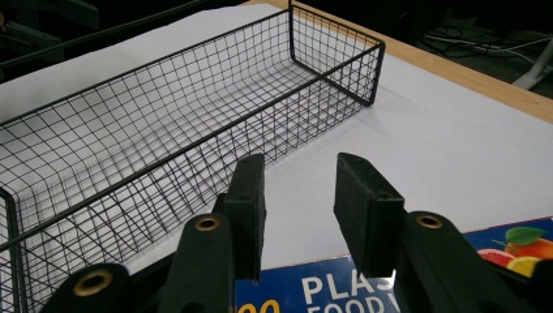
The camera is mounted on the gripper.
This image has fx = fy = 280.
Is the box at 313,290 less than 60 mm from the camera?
Nope

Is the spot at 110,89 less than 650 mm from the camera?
Yep

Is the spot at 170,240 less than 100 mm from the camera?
Nope

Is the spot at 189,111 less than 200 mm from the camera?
Nope

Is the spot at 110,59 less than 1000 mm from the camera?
Yep

